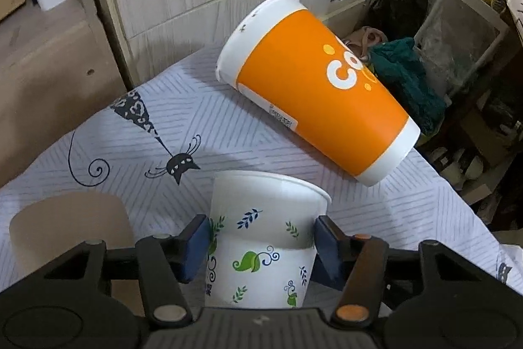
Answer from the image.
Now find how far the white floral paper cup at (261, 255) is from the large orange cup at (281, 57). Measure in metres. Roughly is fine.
0.12m
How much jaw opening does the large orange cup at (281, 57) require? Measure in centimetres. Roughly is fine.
7cm
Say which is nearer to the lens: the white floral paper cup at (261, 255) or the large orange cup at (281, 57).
the white floral paper cup
